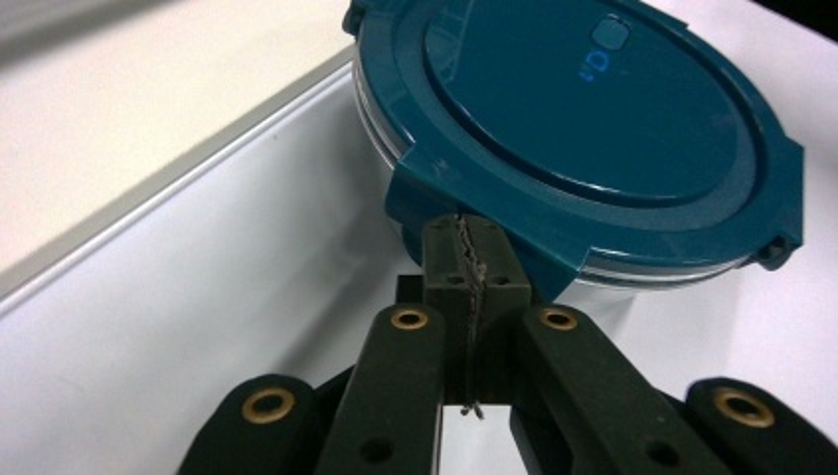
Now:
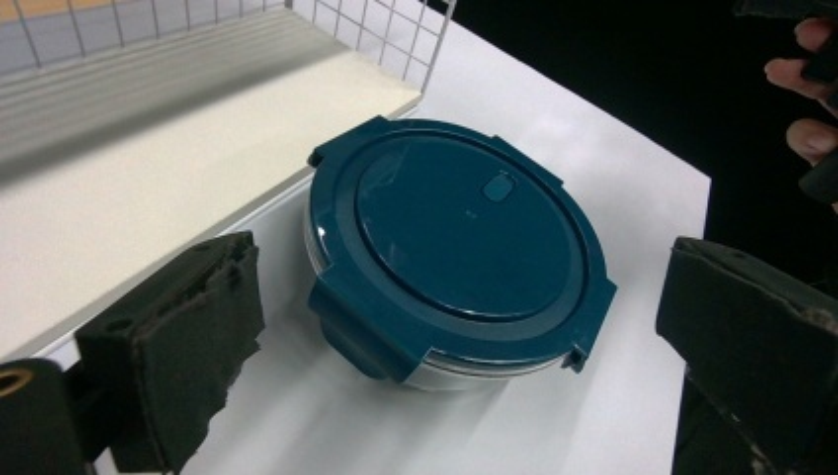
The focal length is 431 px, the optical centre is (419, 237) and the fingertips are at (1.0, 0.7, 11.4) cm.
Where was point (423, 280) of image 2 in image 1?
[550, 155]
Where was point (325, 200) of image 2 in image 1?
[384, 57]
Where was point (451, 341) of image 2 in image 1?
[614, 237]
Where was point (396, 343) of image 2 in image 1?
[537, 245]
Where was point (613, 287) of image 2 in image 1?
[799, 148]
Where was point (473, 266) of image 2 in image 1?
[613, 137]
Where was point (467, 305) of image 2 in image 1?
[621, 185]
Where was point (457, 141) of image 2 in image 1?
out of view
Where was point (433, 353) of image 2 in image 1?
[593, 255]
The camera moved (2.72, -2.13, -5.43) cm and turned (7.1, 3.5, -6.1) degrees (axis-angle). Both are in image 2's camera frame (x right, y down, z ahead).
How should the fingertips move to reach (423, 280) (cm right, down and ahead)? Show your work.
In image 1: (550, 155)
Lens distortion: small
Corrected for the turn = (550, 155) rotated by (-7.1, -3.5, 6.1) degrees = (525, 223)
Disparity in x = 525 - 423 = 102 px
Pixels from centre = 525 - 419 = 106 px
Depth = (focal length * move right - pixels from centre * move ahead) / disparity = (431 * 2.72 - 106 * (-5.43)) / 102 = (1172.32 - (-575.58)) / 102 = 1747.9 / 102 = 17.1 cm
Right of the camera = (x - centre x) * depth / focal length = (423 - 419) * 17.1 / 431 = 0.2 cm
Down from the camera = (y - centre y) * depth / focal length = (280 - 237) * 17.1 / 431 = 1.7 cm
From the fingertips = (right, down, depth) - fingertips = (0.2, 1.7, 17.1) - (1.0, 0.7, 11.4) = (-0.8, 1.0, 5.7) cm
Would closing now pinch that exact spot? no
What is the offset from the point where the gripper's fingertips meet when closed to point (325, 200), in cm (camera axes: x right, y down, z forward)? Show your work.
In image 1: (384, 57)
Lens distortion: small
Corrected for the turn = (384, 57) rotated by (-7.1, -3.5, 6.1) degrees = (375, 112)
Disparity in y = 112 - 200 = -88 px
Pixels from centre = 112 - 237 = -125 px
Depth = (focal length * move down - pixels from centre * move ahead) / disparity = (431 * (-2.13) - (-125) * (-5.43)) / (-88) = (-918.03 - 678.75) / (-88) = -1596.78 / (-88) = 18.1 cm
Right of the camera = (x - centre x) * depth / focal length = (325 - 419) * 18.1 / 431 = -3.9 cm
Down from the camera = (y - centre y) * depth / focal length = (200 - 237) * 18.1 / 431 = -1.6 cm
From the fingertips = (right, down, depth) - fingertips = (-3.9, -1.6, 18.1) - (1.0, 0.7, 11.4) = (-4.9, -2.3, 6.7) cm
Would closing now pinch that exact spot? no
